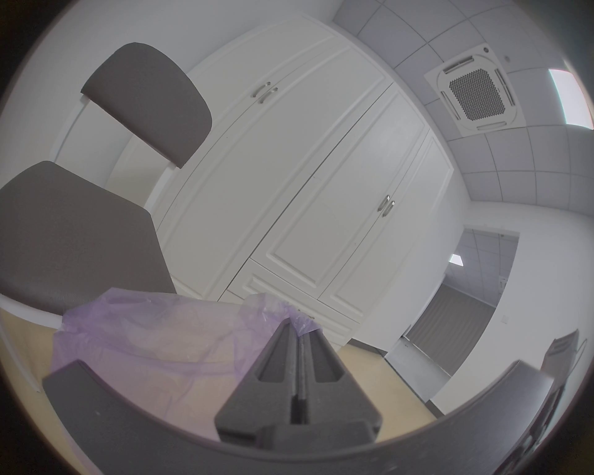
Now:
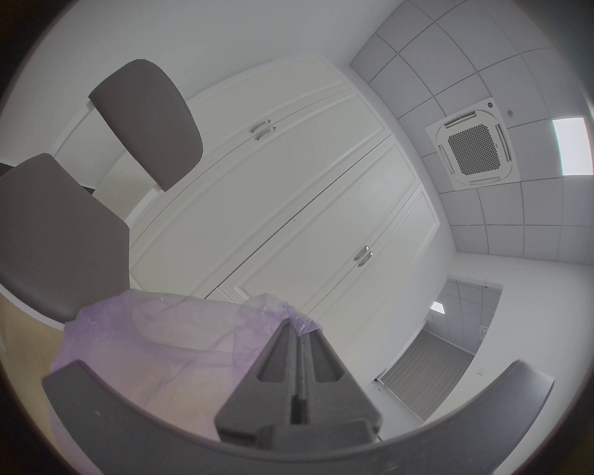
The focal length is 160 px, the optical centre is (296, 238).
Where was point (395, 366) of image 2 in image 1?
[419, 322]
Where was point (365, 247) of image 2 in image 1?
[386, 197]
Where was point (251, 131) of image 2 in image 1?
[252, 95]
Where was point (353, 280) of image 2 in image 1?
[379, 231]
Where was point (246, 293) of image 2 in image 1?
[279, 258]
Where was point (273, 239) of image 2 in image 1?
[296, 199]
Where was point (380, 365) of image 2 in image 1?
[407, 319]
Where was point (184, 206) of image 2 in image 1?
[200, 183]
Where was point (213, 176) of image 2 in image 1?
[224, 148]
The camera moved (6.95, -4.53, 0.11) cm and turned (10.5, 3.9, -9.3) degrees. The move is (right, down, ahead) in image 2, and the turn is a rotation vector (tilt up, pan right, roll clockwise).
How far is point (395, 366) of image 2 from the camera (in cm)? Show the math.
In image 1: (419, 322)
Lens distortion: too large to triangulate
Depth by eye ≈ 434.7 cm
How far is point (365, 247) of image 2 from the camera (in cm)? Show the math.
In image 1: (386, 197)
Lens distortion: too large to triangulate
Depth by eye ≈ 81.0 cm
